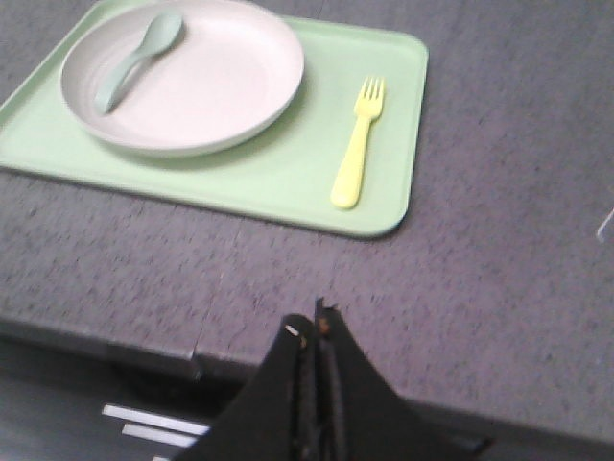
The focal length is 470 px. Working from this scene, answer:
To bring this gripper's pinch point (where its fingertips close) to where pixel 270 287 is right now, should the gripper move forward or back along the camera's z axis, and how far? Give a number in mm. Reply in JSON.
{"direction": "forward", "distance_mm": 224}

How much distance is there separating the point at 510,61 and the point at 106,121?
419mm

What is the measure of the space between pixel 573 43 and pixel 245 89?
1.223 feet

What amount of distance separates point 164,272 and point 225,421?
29.1cm

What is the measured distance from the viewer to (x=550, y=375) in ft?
1.003

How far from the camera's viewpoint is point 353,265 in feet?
1.158

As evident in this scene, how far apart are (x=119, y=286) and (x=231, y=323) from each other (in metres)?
0.087

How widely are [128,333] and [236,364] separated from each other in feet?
0.248

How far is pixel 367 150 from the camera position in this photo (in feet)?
1.390

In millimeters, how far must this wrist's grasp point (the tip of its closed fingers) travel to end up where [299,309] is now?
216

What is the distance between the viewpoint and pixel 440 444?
6.3 cm

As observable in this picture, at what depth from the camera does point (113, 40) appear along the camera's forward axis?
493 millimetres

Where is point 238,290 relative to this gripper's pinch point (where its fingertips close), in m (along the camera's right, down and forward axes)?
(-0.050, 0.019, 0.222)

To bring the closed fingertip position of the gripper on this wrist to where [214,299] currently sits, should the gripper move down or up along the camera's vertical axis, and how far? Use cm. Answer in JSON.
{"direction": "down", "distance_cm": 2.4}

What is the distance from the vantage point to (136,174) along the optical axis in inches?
15.81

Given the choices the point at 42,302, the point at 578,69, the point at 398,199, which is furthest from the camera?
the point at 578,69

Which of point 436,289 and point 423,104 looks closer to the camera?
point 436,289

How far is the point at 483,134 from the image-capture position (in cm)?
44.3

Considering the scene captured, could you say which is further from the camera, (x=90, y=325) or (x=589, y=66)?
(x=589, y=66)

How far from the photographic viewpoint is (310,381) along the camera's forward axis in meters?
0.091

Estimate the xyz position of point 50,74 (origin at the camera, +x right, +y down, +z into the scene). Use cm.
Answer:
(-25.6, -14.6, 48.2)

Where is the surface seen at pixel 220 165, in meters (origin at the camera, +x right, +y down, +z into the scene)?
(-0.072, -0.046, 0.409)

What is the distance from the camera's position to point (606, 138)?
442 millimetres

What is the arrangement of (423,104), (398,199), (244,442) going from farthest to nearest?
(423,104) > (398,199) > (244,442)

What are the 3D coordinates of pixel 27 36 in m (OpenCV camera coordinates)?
(-0.307, -0.203, 0.529)

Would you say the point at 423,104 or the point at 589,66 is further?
the point at 589,66

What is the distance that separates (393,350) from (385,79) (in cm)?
29.0
